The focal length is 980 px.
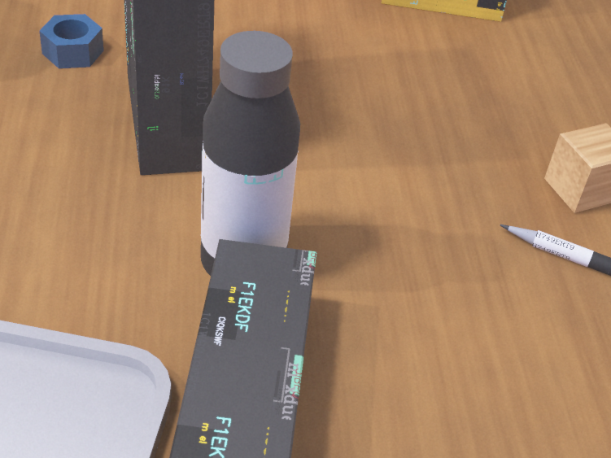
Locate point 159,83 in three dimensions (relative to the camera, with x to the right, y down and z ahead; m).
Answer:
(-0.073, -0.073, 0.489)

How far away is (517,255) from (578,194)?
0.171 ft

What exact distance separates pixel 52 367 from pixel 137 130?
147 millimetres

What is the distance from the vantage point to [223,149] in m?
0.422

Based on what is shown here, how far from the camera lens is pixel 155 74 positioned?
485 millimetres

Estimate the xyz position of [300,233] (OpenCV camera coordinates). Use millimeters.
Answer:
(-3, 3, 510)

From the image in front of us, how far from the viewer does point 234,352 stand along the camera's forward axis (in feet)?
1.328

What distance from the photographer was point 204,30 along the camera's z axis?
1.551 ft

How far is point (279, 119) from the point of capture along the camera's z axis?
41.8 cm

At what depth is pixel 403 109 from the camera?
593 mm

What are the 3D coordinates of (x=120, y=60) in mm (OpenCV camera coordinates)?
(-114, -103, 603)

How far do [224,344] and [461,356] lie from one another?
0.397ft

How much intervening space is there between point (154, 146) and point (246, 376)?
168 millimetres

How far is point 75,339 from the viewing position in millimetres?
436

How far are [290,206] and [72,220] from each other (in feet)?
0.393

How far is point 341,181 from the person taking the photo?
0.542 meters

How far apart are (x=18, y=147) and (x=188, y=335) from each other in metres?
0.161

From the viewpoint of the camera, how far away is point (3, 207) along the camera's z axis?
0.505m
